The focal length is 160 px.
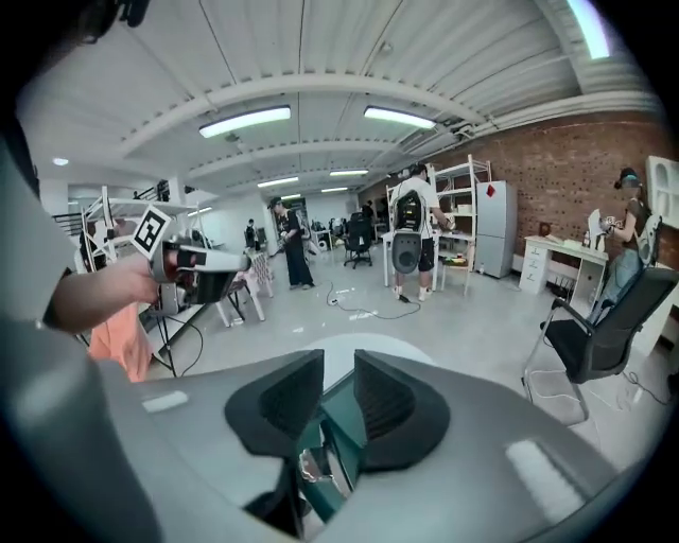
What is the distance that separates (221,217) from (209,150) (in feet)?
10.16

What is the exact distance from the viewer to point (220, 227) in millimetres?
4684

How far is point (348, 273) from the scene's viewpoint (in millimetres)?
3199

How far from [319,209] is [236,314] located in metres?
3.93

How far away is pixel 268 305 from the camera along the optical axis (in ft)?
7.60

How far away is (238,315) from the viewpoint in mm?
2124

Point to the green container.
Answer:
(347, 423)

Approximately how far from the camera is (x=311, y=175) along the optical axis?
4365 mm

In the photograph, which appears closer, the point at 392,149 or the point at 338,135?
the point at 338,135

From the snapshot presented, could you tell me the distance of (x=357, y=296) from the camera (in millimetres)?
2236

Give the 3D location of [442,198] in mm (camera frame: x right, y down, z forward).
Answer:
(2317, -1664, 3048)

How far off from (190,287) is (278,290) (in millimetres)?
2781

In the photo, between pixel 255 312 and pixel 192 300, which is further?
pixel 255 312

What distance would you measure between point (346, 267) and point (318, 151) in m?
2.64

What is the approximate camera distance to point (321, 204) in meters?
4.85

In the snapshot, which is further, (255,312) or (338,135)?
(338,135)

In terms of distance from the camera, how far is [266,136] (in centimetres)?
223.8

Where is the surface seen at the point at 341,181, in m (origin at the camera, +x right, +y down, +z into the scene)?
(0.041, -2.894, 4.688)
